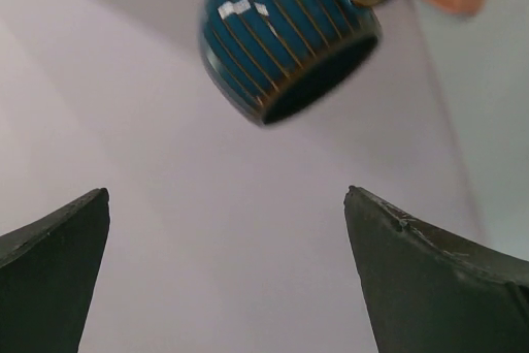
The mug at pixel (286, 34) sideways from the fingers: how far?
Estimate: 2.5 centimetres right.
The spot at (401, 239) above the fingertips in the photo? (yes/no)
No.
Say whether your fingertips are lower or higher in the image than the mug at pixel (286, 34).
In the image, the fingertips appear lower than the mug at pixel (286, 34).
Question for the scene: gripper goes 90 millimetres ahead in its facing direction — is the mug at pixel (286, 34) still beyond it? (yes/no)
no
